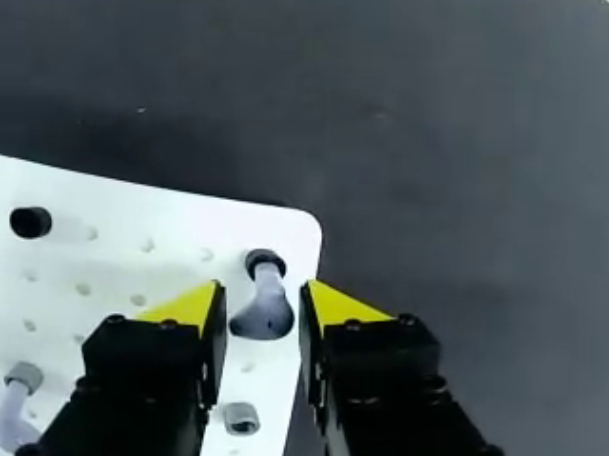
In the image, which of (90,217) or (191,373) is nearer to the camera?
(191,373)

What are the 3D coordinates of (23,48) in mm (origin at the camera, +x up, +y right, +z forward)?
(63, -107, 115)

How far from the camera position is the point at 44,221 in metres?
0.113

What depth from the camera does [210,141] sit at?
0.138 meters

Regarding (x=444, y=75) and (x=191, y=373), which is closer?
(x=191, y=373)

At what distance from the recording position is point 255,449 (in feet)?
0.475

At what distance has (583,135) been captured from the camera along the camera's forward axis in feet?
0.643

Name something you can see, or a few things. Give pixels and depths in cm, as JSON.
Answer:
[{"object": "earbud", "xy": [263, 285], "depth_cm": 11.2}]

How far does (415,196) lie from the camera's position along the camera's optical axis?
0.162m

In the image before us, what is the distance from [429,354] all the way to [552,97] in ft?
0.578

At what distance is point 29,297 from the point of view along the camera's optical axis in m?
0.118

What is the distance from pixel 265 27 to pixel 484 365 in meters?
0.187

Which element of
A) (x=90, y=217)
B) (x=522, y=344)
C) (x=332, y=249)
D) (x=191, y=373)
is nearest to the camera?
(x=191, y=373)

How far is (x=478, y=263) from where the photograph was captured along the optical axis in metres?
0.174

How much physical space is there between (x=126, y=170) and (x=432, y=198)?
12.2cm

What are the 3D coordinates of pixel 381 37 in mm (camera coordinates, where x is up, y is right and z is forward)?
(79, 34, 154)

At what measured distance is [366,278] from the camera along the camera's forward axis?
158 millimetres
